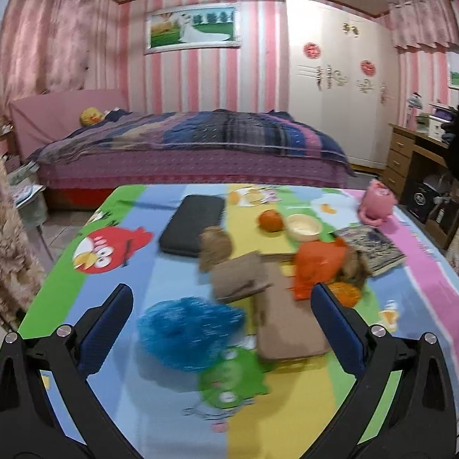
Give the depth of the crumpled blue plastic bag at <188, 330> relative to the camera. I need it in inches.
6.3
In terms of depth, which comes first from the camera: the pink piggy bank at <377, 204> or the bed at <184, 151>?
pink piggy bank
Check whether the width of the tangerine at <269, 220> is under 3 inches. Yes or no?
yes
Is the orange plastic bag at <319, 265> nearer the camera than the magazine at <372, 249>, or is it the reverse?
orange plastic bag
